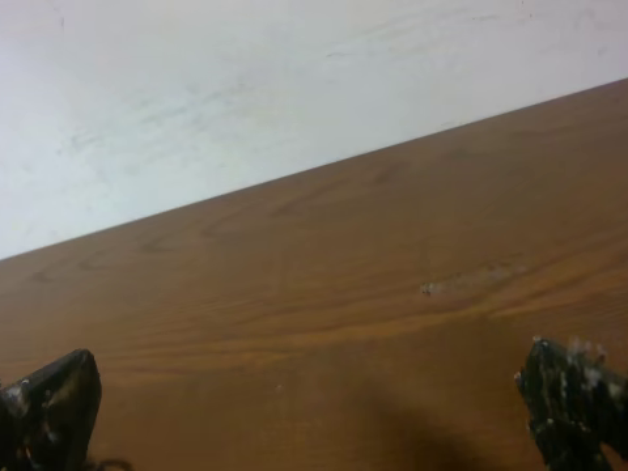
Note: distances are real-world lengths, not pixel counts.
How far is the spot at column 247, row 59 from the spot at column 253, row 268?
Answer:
28.2 cm
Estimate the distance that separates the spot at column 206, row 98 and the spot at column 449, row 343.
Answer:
45.3 cm
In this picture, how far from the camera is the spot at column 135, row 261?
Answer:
56.7 cm
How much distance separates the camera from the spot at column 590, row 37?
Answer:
52.3 cm
